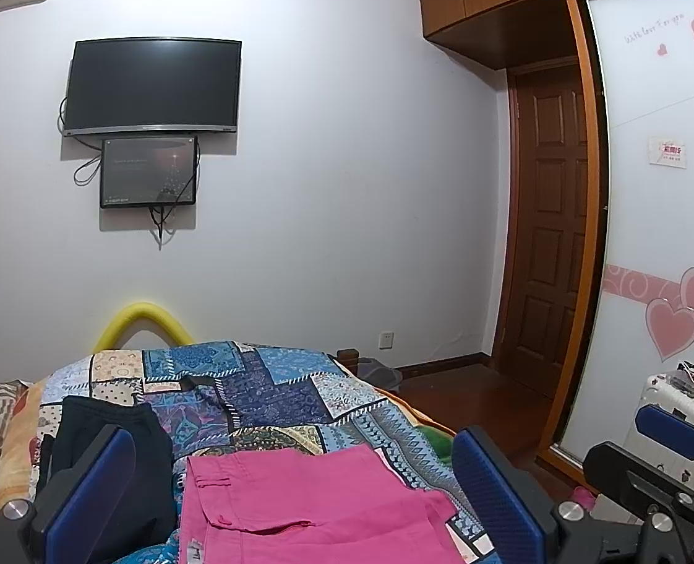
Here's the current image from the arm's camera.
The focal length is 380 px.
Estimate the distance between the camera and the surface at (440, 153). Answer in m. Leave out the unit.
2.1
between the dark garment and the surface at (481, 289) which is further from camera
surface at (481, 289)
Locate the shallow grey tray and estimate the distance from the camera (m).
shallow grey tray not found
